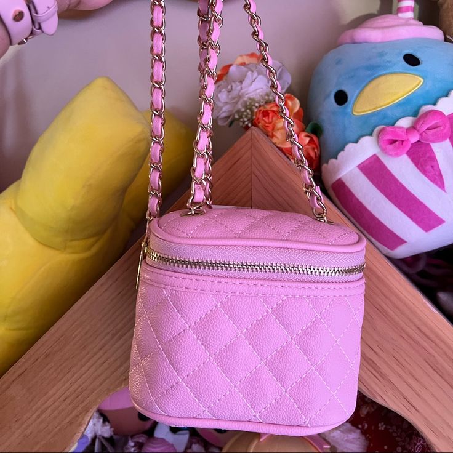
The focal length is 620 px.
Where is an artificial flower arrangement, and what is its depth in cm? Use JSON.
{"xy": [261, 104], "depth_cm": 71.6}
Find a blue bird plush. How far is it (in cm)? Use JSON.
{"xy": [377, 80], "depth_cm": 64.6}
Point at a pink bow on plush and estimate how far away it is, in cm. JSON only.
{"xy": [415, 133], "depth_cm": 61.9}
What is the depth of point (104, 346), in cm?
69.3
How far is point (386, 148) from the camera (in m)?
0.627
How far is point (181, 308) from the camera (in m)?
0.562
